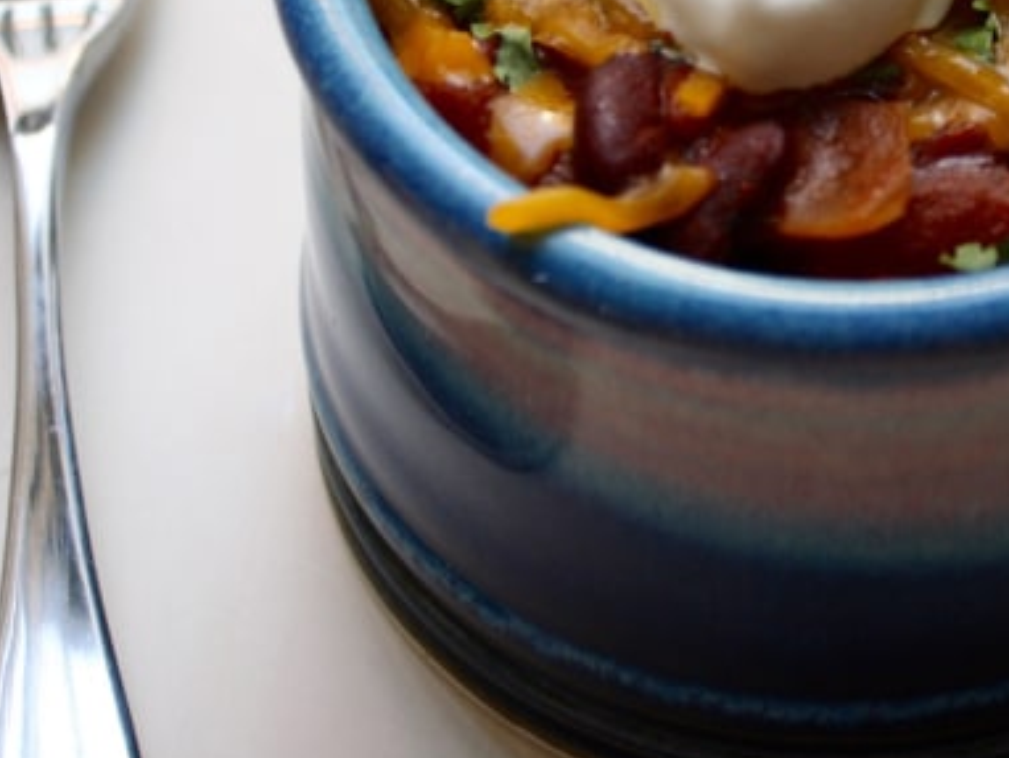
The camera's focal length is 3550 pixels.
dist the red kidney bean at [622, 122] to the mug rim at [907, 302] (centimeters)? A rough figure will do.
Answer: 4 cm
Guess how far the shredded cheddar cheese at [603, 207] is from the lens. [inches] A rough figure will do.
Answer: 13 in
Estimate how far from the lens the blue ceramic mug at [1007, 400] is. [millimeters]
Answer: 326 mm
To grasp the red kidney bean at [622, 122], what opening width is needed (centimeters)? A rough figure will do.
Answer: 1 cm
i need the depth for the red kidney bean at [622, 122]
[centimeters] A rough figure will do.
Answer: 34 cm
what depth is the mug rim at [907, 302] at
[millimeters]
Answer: 317 mm
